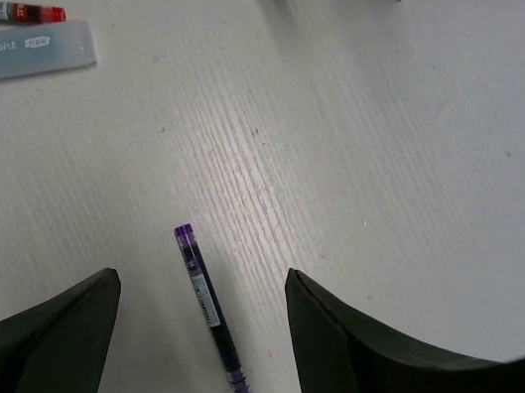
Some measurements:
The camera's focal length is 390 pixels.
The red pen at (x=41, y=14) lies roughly 17.6 cm from the fingertips.
